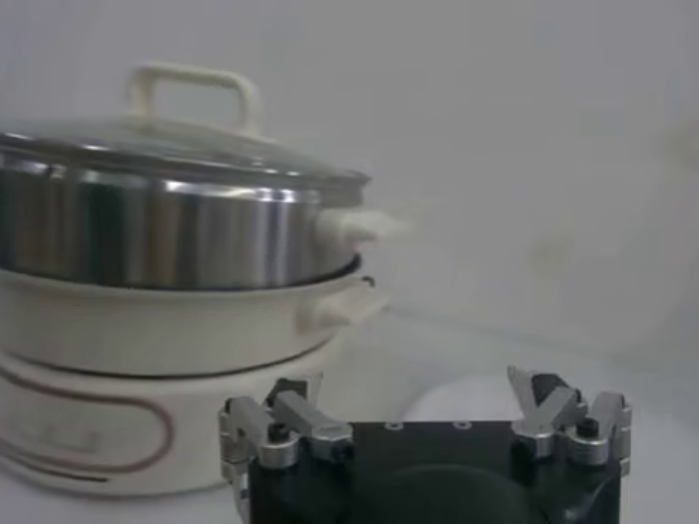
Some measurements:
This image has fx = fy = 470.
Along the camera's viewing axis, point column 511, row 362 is 582 mm out.
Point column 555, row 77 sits 602 mm from the camera.
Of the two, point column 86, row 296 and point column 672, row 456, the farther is point column 672, row 456.
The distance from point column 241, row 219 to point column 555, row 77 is 516 mm.
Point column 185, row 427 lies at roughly 299 mm from the camera.
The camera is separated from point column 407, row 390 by 496 mm.
